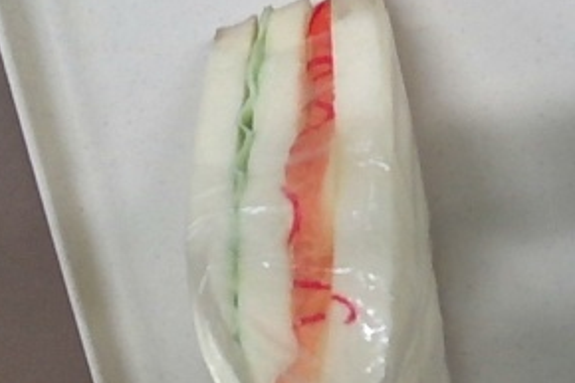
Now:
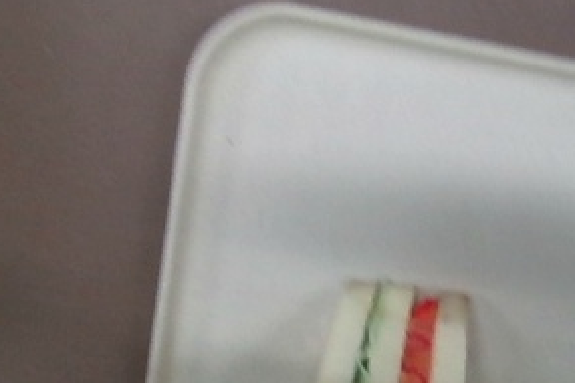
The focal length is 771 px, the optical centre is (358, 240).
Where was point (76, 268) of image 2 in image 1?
out of view
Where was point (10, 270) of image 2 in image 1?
out of view
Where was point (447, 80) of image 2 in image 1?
out of view
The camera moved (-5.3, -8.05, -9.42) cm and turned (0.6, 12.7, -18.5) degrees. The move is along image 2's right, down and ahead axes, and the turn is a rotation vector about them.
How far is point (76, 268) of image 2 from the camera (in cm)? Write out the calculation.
In image 1: out of view, so can't triangulate
Depth ~ 30.8 cm
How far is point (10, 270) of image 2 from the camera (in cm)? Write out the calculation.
In image 1: out of view, so can't triangulate
Depth ~ 31.0 cm
